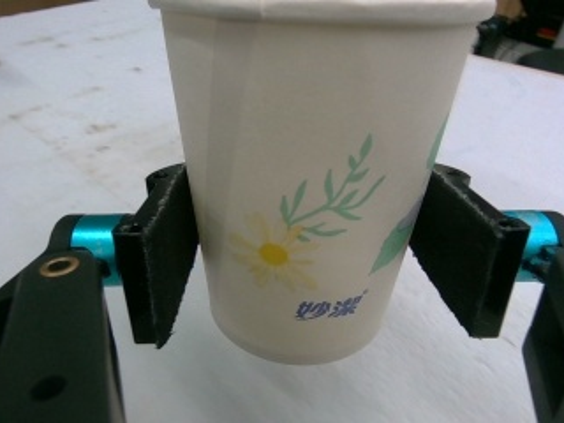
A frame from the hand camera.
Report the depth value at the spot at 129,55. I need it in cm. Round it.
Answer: About 39 centimeters.
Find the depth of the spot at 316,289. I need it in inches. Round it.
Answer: It's about 3 inches away.
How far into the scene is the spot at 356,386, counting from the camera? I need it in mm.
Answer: 138 millimeters from the camera.
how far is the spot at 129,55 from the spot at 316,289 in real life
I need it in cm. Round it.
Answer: It comes to 40 centimeters.
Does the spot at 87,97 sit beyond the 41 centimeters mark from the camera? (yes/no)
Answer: No.
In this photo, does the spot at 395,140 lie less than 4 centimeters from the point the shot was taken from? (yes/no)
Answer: No.
